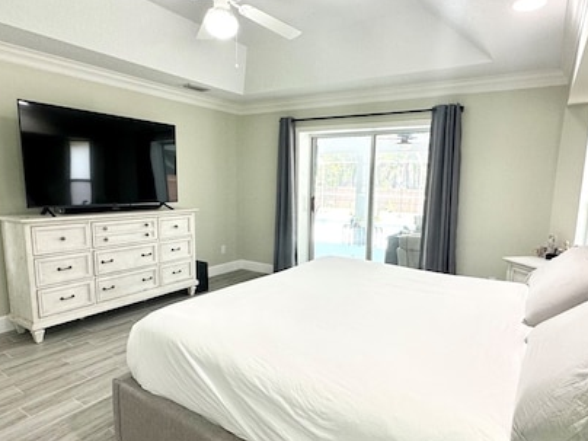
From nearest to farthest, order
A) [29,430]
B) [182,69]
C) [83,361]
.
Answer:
[29,430]
[83,361]
[182,69]

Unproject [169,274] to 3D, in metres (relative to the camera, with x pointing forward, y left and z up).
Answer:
(4.14, 1.37, -0.61)

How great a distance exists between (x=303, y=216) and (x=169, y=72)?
249cm

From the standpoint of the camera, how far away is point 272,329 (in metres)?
1.64

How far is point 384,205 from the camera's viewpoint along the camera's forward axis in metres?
4.76

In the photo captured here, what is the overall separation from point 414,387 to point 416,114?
11.9 ft

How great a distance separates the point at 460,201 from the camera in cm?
404

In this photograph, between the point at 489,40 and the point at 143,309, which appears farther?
the point at 143,309

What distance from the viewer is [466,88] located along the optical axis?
12.8 feet

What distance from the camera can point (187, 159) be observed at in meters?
4.93

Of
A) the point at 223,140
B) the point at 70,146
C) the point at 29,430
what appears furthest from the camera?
the point at 223,140

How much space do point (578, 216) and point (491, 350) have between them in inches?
110

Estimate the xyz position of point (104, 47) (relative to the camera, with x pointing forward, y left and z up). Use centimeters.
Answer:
(337, 165, 149)

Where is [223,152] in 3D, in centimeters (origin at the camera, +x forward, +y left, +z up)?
(548, 101, 97)

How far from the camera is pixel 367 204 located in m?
4.86

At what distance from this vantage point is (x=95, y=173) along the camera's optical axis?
11.8 ft

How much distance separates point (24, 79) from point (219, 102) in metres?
2.30

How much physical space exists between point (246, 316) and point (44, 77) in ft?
10.5

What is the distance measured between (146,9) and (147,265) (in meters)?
2.45

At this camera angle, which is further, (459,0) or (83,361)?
(83,361)

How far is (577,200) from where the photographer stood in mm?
3445

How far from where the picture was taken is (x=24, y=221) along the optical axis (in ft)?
9.79
